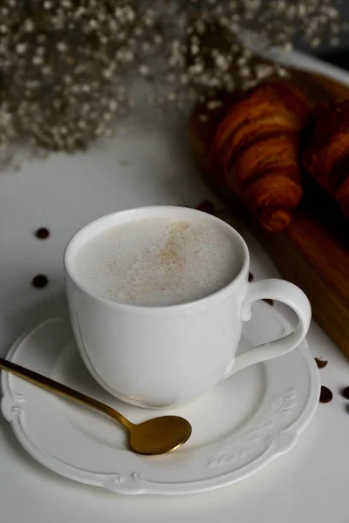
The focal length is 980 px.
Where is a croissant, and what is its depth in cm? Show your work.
Pixel: (263, 150)
Endpoints: (263, 84), (263, 227)
Apparent size = 227 - 84 = 143 px
Physical size ~ 9.1 cm
Depth = focal length * physical size / apparent size = 980 * 9.1 / 143 = 62.4 cm
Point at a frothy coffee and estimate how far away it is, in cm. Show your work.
Pixel: (156, 261)
Endpoints: (74, 267), (236, 258)
Apparent size = sqrt((236 - 74)**2 + (267 - 258)**2) = 162 px
Physical size ~ 7.8 cm
Depth = focal length * physical size / apparent size = 980 * 7.8 / 162 = 47.2 cm
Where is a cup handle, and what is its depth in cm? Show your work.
Pixel: (286, 341)
Endpoints: (233, 373), (290, 283)
Apparent size = sqrt((290 - 233)**2 + (373 - 283)**2) = 107 px
Physical size ~ 5.0 cm
Depth = focal length * physical size / apparent size = 980 * 5.0 / 107 = 45.8 cm
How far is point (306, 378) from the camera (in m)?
0.483
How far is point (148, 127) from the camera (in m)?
0.821
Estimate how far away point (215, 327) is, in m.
0.448
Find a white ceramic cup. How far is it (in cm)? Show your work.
Pixel: (173, 330)
Endpoints: (73, 330), (309, 320)
Apparent size = sqrt((309 - 73)**2 + (330 - 320)**2) = 236 px
Physical size ~ 10.9 cm
Depth = focal length * physical size / apparent size = 980 * 10.9 / 236 = 45.3 cm
